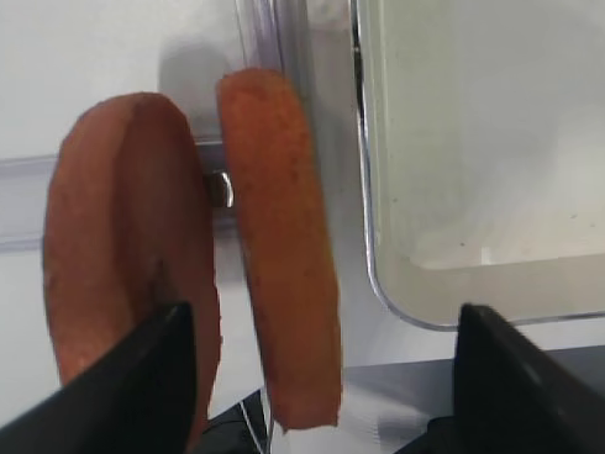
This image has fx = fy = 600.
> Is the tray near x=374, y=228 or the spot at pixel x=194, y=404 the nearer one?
the spot at pixel x=194, y=404
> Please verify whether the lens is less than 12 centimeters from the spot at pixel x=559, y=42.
no
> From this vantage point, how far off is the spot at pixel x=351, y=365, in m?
about 0.255 meters
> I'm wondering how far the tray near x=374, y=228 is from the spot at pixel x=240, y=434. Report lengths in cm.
about 107.8 centimeters
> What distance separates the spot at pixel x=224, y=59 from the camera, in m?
about 0.193 meters
